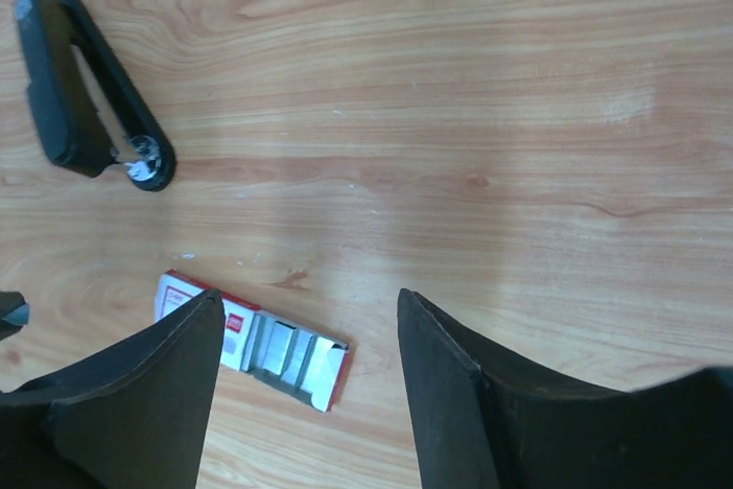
<question>How far left or right should I steer the arm to line up with the stapler at [88, 143]? Round it. Tell me briefly.</question>
<answer>Roughly 11 cm left for the stapler at [88, 143].</answer>
<question>Suppose you drive the end effector forward by 20 cm. Would you still come up short of the stapler at [88, 143]?</question>
<answer>no</answer>
<question>How far forward, along the gripper's axis, is the box at [279, 350] from the tips of the jaws? Round it. Tell me briefly.</question>
<answer>Close to 4 cm.</answer>
<question>Is the box at [279, 350] sitting left or right of the fingertips? Answer in a sentence.</question>
<answer>Pretty sure it's left.</answer>
